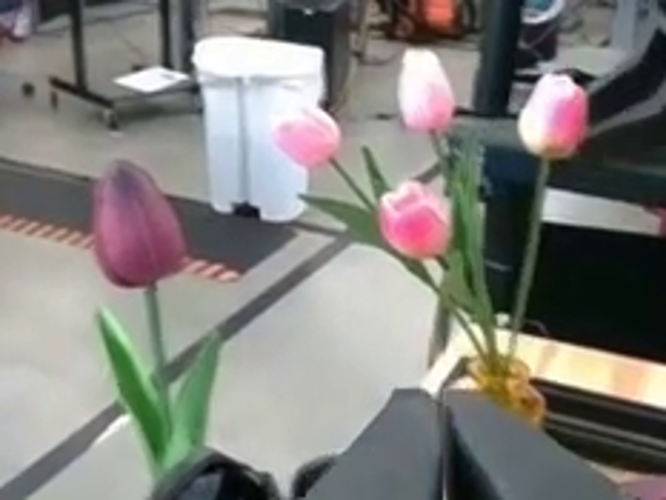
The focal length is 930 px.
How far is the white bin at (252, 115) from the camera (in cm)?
346.3
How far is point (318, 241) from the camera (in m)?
3.333
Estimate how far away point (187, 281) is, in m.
2.992
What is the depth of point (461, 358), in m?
0.843
